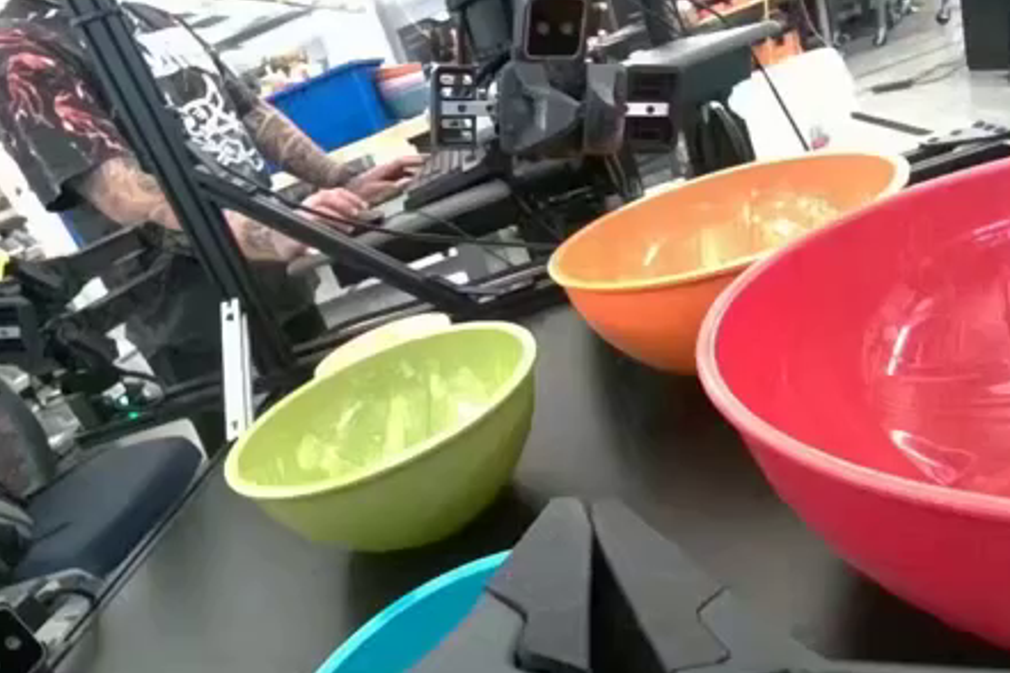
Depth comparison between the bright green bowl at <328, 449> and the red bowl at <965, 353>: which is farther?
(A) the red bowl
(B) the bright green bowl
B

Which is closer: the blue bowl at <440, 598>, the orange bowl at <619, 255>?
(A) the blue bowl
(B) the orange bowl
A

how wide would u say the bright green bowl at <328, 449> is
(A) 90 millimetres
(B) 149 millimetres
B

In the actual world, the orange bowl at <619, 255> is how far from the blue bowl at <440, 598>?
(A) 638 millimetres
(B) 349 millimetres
B

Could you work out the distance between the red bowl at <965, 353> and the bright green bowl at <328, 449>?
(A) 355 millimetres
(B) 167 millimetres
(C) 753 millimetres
A

